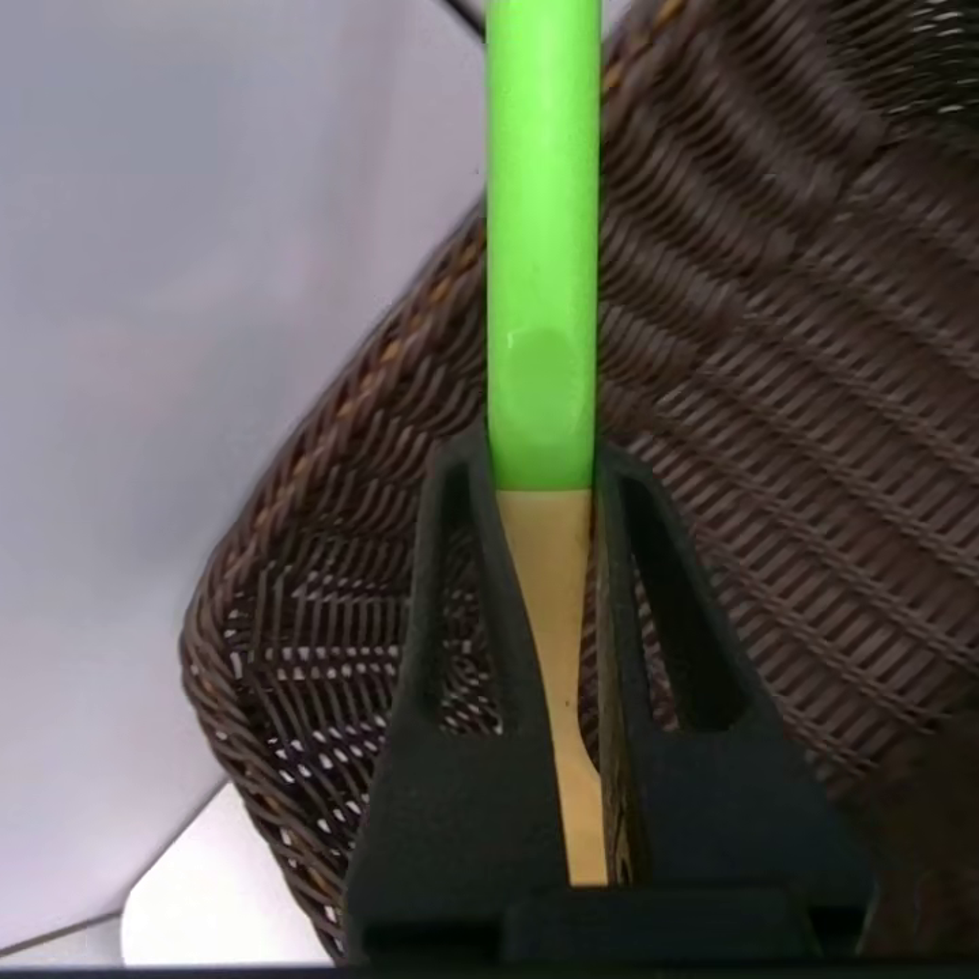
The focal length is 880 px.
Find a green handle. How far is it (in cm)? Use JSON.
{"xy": [554, 351], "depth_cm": 11.0}
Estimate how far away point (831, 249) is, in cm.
26.7
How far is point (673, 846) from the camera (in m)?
0.069
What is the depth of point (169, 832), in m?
0.399
